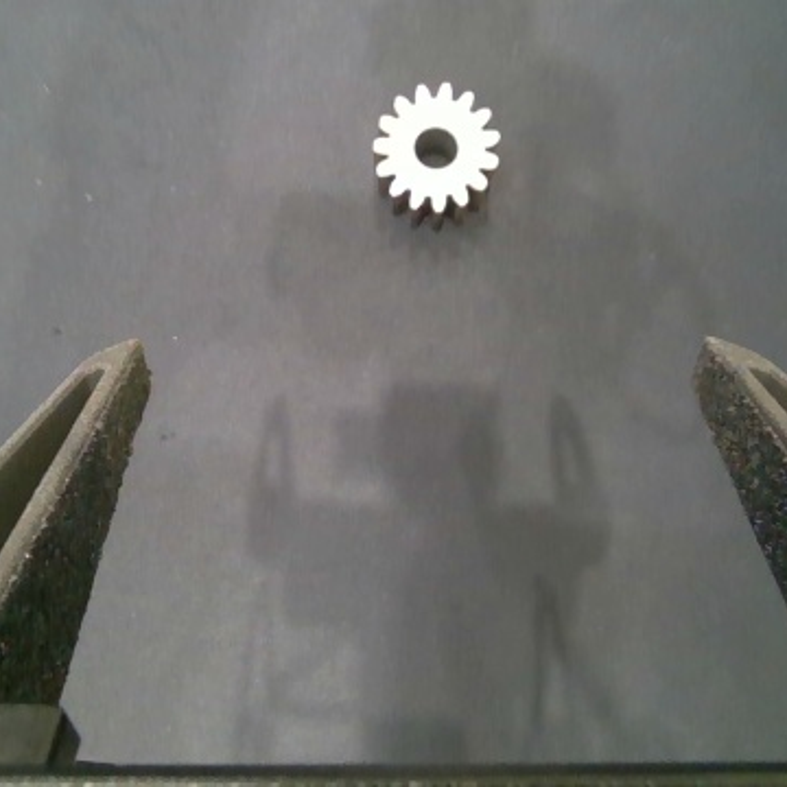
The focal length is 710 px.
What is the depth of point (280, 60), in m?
0.262
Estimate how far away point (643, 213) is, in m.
0.255
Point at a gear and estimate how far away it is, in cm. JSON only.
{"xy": [436, 160], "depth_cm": 25.2}
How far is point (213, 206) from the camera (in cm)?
26.5
